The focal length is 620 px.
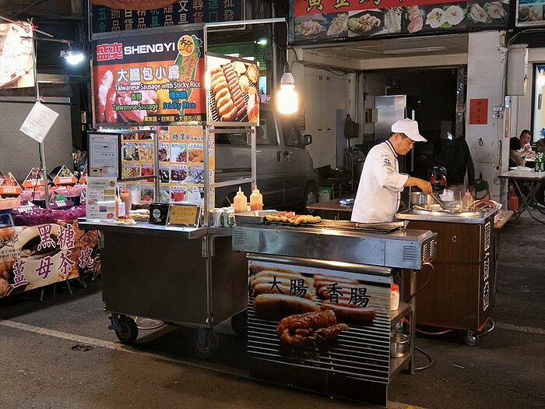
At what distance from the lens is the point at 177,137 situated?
5.35 meters

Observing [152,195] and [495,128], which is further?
[495,128]

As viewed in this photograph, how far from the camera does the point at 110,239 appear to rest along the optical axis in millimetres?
5277

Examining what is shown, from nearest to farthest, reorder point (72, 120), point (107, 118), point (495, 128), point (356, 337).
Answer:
1. point (356, 337)
2. point (107, 118)
3. point (495, 128)
4. point (72, 120)

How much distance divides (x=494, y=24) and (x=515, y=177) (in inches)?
99.1

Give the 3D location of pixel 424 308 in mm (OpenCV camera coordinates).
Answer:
(1328, 904, 5418)

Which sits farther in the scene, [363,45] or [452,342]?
[363,45]

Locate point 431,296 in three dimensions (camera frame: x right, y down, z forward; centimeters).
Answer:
(138, 80, 538)

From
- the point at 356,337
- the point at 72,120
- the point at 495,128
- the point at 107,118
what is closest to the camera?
the point at 356,337

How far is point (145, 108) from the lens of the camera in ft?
16.8

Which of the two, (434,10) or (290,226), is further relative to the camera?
(434,10)

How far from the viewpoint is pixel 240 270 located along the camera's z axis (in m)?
5.23

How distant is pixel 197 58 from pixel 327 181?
9149 millimetres

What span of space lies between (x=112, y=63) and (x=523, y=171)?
8159 mm

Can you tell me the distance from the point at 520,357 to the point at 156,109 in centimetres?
360

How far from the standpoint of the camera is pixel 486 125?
10508mm

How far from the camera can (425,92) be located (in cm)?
1766

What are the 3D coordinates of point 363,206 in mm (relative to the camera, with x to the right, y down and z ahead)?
(795, 14, 5441)

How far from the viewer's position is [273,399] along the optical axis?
14.1 ft

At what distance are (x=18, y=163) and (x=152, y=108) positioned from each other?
955 centimetres

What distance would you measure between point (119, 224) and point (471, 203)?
305 cm

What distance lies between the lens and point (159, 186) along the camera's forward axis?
18.1 ft

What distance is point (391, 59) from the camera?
621 inches
